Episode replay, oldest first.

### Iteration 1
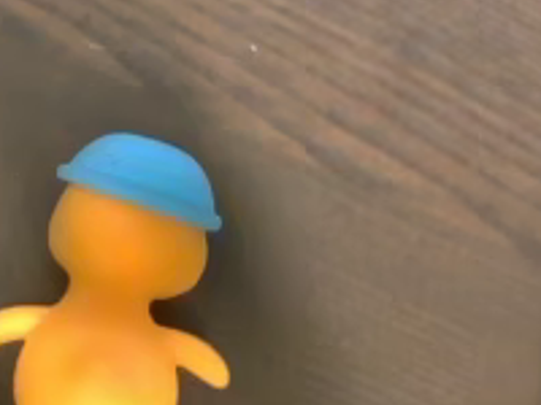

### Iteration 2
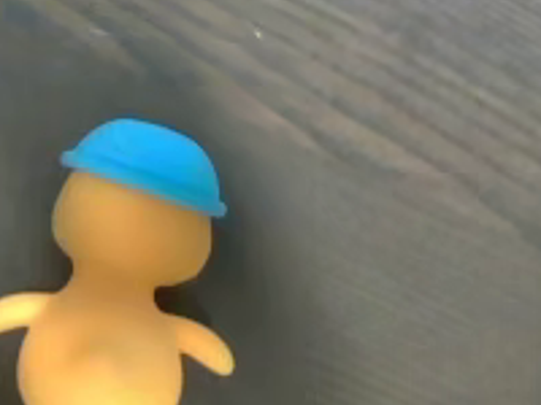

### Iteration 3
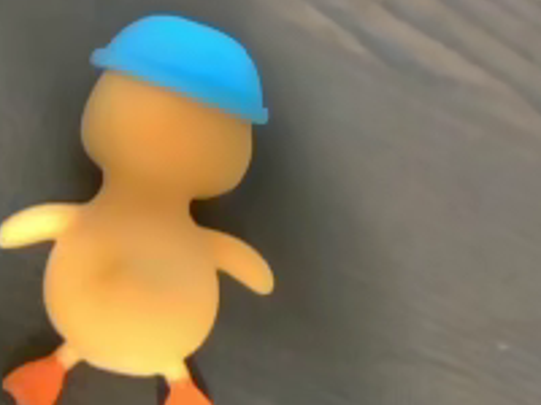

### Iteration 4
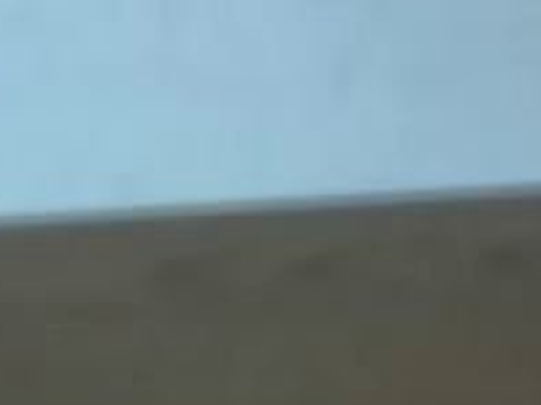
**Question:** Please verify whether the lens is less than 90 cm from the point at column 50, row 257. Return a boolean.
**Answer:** true

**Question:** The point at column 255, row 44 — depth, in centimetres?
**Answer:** The point at column 255, row 44 sits 57.3 cm from the camera.

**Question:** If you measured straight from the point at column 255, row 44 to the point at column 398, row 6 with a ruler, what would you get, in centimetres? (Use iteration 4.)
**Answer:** The vector from the point at column 255, row 44 to the point at column 398, row 6 has a length of 8.9 cm.

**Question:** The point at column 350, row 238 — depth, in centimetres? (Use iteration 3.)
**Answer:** The distance between the lens and the point at column 350, row 238 is 30.3 cm.

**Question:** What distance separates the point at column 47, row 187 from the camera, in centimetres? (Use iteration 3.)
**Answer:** The distance from the camera to the point at column 47, row 187 comes out to 27.2 cm.

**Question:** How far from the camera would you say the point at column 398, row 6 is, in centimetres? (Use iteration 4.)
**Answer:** The distance from the camera to the point at column 398, row 6 is 57.1 cm.

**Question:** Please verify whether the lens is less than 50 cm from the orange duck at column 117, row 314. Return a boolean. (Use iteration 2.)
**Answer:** true

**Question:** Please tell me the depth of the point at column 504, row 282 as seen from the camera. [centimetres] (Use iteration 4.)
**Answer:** The point at column 504, row 282 sits 51.8 cm from the camera.

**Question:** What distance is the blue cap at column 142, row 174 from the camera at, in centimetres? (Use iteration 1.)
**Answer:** The camera is separated from the blue cap at column 142, row 174 by 26.4 cm.

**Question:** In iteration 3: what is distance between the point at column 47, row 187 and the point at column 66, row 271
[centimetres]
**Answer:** The actual distance between the point at column 47, row 187 and the point at column 66, row 271 is close to 5.0 cm.

